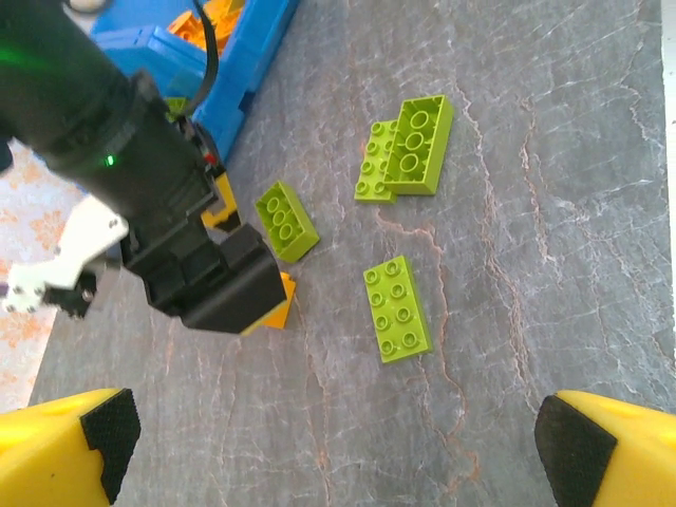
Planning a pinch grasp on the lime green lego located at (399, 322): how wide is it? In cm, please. approximately 3.3 centimetres
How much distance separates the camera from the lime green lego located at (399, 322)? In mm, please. approximately 259 millimetres
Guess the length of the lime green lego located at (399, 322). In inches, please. approximately 2.5 inches
